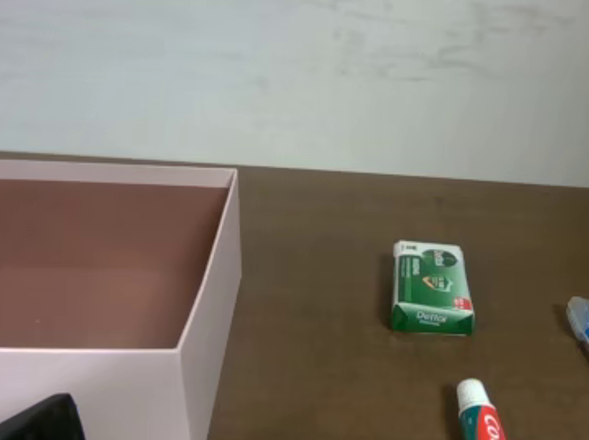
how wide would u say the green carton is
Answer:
Maybe 53mm.
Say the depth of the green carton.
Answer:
365mm or so.
